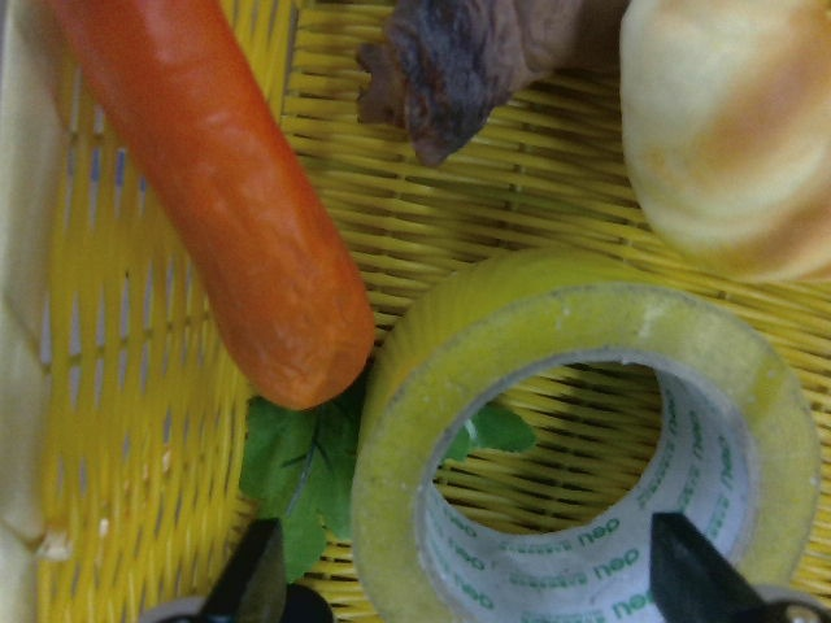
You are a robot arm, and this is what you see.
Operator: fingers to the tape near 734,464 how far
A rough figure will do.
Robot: 3 in
